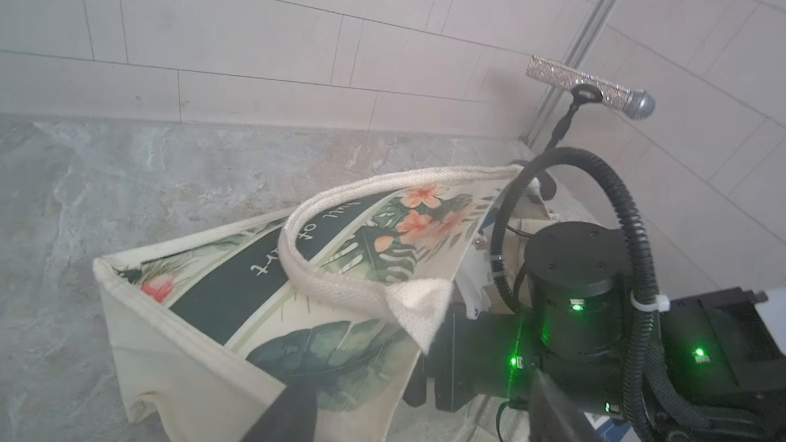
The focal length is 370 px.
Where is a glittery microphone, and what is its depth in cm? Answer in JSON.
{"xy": [635, 103], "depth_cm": 64.8}
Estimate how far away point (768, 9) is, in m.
0.589
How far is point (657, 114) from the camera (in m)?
0.735
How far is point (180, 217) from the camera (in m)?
0.440
